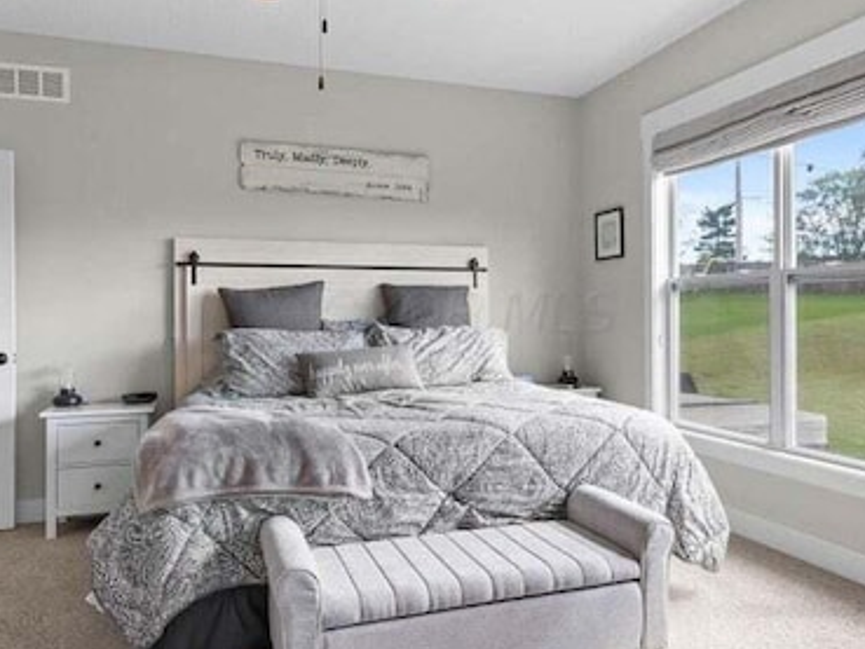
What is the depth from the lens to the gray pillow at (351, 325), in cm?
405.7
